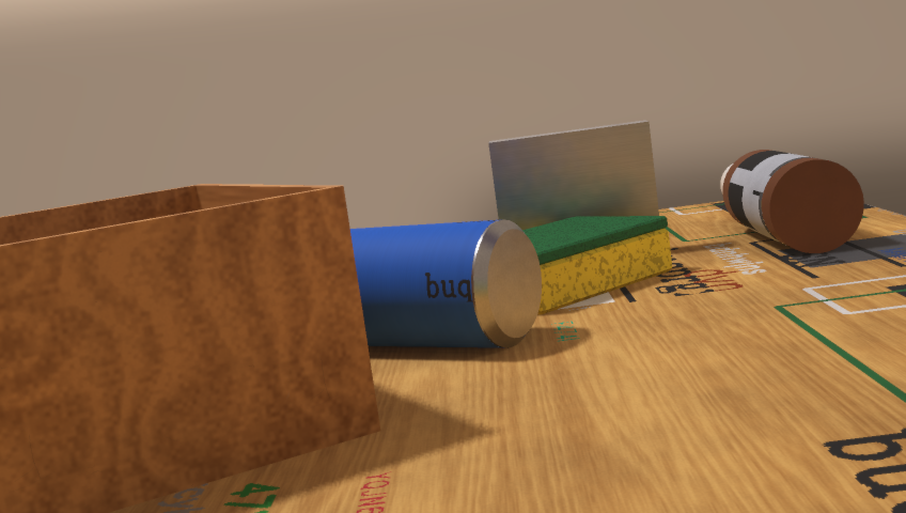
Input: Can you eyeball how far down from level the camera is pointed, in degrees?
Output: 8 deg
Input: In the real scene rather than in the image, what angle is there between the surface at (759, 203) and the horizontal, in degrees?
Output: 83 deg
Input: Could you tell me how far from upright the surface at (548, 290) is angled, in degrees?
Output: 0 deg
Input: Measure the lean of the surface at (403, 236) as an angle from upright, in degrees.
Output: 65 deg
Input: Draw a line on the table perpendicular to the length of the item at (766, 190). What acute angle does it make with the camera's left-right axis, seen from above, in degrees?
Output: 1 deg
